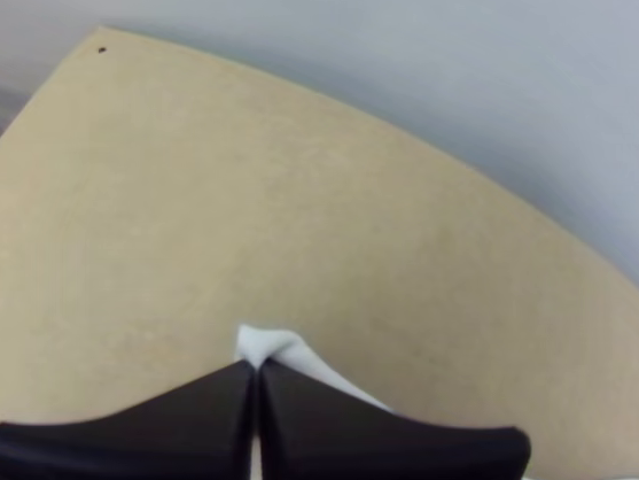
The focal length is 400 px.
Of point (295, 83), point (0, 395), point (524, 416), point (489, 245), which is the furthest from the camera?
point (295, 83)

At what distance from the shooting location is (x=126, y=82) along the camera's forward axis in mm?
243

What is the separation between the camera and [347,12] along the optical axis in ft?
0.753

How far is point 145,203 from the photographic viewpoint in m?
0.211

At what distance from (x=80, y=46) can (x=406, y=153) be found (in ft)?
0.878

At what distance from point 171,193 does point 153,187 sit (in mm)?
12

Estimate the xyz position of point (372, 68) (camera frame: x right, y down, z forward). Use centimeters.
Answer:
(4.1, -12.2, 26.4)

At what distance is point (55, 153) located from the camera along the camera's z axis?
211 mm

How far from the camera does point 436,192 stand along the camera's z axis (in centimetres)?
26.1

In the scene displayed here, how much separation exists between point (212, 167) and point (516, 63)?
0.210 m

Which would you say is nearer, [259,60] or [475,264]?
[475,264]

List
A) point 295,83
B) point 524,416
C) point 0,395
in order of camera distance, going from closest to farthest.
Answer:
point 0,395 < point 524,416 < point 295,83

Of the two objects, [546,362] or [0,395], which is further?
[546,362]

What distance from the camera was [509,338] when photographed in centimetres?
23.3

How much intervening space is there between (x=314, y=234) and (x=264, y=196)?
0.121ft

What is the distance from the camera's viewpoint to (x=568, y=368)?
0.778ft

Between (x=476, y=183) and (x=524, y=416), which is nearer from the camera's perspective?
(x=524, y=416)

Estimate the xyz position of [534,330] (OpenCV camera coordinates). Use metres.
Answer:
(0.151, 0.058, 0.240)

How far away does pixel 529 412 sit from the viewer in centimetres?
21.7

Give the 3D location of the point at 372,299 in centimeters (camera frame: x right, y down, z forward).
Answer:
(3.0, 3.3, 22.1)

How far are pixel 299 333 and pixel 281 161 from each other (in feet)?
0.347

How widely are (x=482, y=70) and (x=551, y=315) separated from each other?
17.4 cm

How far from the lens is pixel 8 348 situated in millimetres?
161
